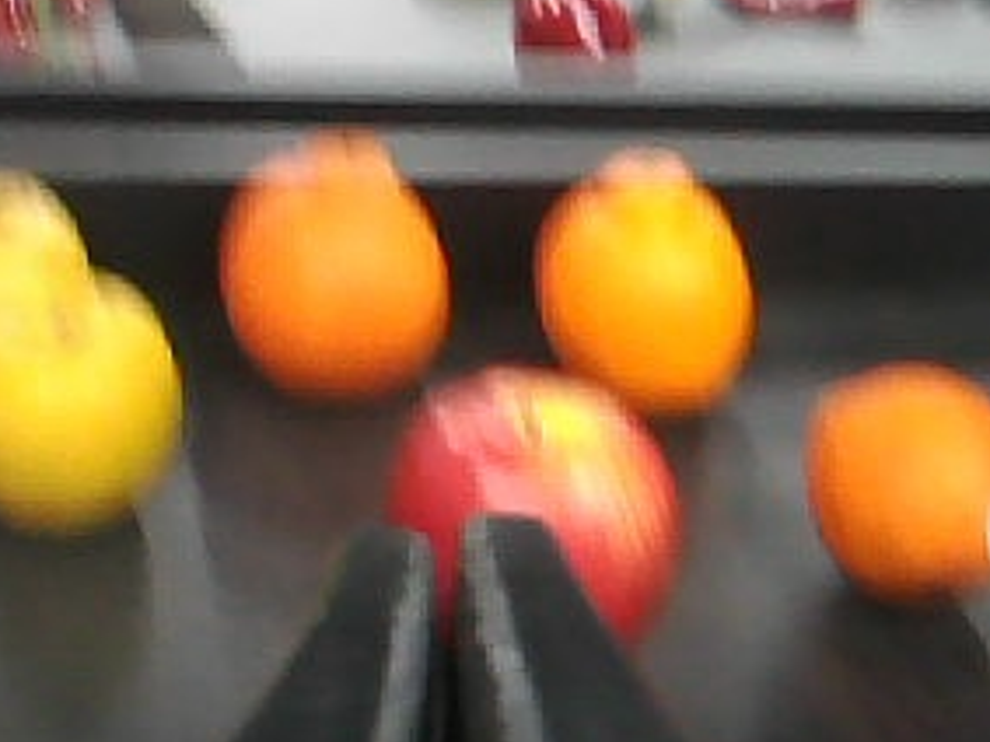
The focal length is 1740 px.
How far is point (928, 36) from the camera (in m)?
1.321
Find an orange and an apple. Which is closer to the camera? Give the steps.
Orange: pixel (638, 260), depth ≈ 70.8 cm
Apple: pixel (512, 439), depth ≈ 54.7 cm
Comparison: 54.7 < 70.8
Closer to the camera: apple
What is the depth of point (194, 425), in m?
0.694
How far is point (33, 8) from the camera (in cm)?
108.2
